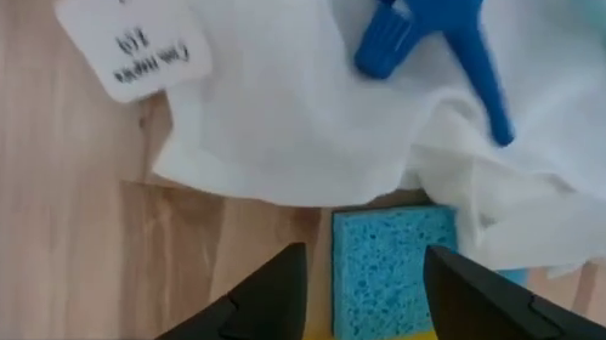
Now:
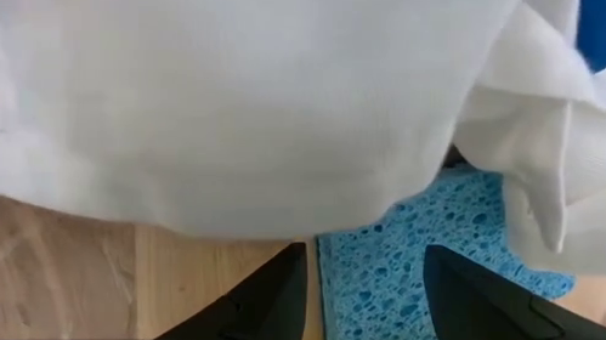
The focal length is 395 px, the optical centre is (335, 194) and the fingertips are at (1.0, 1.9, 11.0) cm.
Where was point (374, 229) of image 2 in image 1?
[369, 237]
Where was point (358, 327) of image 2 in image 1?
[357, 307]
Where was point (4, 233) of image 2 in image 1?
[150, 216]
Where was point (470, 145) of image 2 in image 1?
[431, 187]
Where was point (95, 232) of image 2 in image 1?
[198, 220]
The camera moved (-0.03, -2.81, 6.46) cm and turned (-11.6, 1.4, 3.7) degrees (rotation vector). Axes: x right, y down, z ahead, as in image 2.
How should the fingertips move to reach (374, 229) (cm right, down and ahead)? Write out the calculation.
Match in image 1: (369, 237)
Lens distortion: small
Corrected for the turn = (369, 237) rotated by (11.6, -1.4, -3.7) degrees = (359, 155)
Parallax in y = 155 - 229 = -74 px
Pixels from centre = 155 - 194 = -39 px
Depth = (focal length * move down - pixels from centre * move ahead) / parallax = (395 * (-2.81) - (-39) * 6.46) / (-74) = (-1109.95 - (-251.94)) / (-74) = -858.01 / (-74) = 11.6 cm
Right of the camera = (x - centre x) * depth / focal length = (374 - 335) * 11.6 / 395 = 1.1 cm
Down from the camera = (y - centre y) * depth / focal length = (229 - 194) * 11.6 / 395 = 1.0 cm
From the fingertips = (right, down, depth) - fingertips = (1.1, 1.0, 11.6) - (1.0, 1.9, 11.0) = (0.1, -0.9, 0.6) cm
Is that point where the fingertips would close? maybe
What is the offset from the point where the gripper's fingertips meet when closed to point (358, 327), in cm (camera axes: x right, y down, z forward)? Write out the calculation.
Match in image 1: (357, 307)
Lens distortion: small
Corrected for the turn = (357, 307) rotated by (11.6, -1.4, -3.7) degrees = (351, 223)
Parallax in y = 223 - 327 = -104 px
Pixels from centre = 223 - 194 = 29 px
Depth = (focal length * move down - pixels from centre * move ahead) / parallax = (395 * (-2.81) - 29 * 6.46) / (-104) = (-1109.95 - 187.34) / (-104) = -1297.29 / (-104) = 12.5 cm
Right of the camera = (x - centre x) * depth / focal length = (358 - 335) * 12.5 / 395 = 0.7 cm
Down from the camera = (y - centre y) * depth / focal length = (327 - 194) * 12.5 / 395 = 4.2 cm
From the fingertips = (right, down, depth) - fingertips = (0.7, 4.2, 12.5) - (1.0, 1.9, 11.0) = (-0.3, 2.3, 1.5) cm
Is that point where the fingertips would close? no
